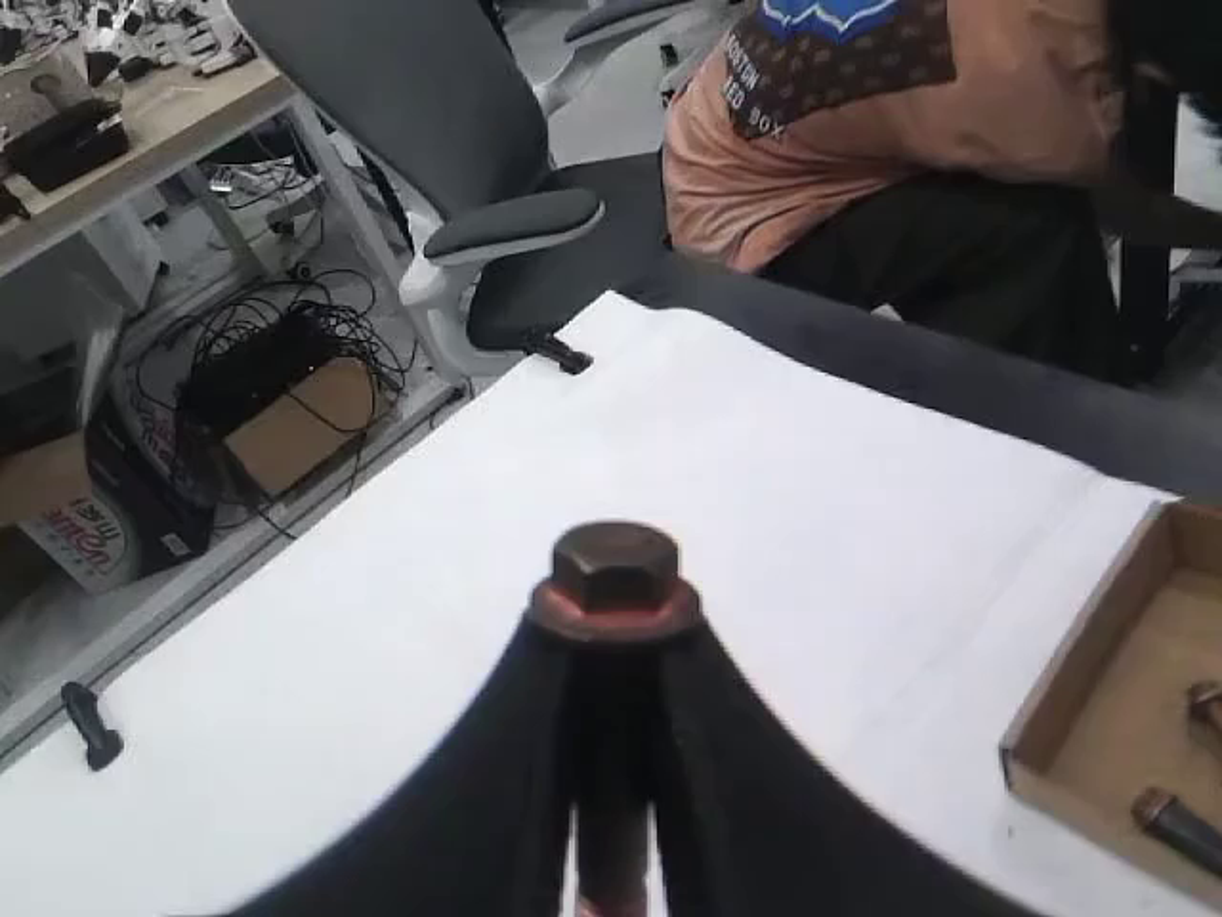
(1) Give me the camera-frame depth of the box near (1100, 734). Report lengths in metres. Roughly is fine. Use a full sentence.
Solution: The camera sees the box near (1100, 734) at a depth of 0.39 metres.
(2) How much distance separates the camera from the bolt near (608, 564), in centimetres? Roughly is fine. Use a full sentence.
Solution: The bolt near (608, 564) is at a depth of 11 centimetres.
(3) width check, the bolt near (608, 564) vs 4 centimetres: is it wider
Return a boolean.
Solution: False
